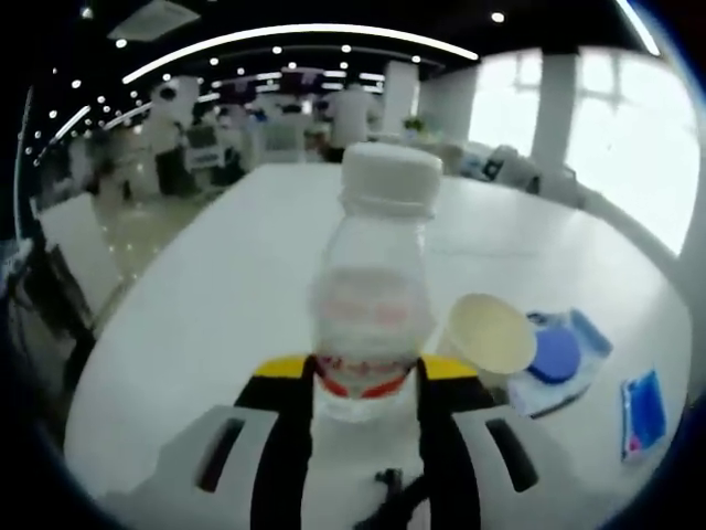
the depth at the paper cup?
The camera is 13.4 centimeters from the paper cup.

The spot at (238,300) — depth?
23.7 centimeters from the camera.

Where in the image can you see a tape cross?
This image doesn't seem to have a tape cross in it.

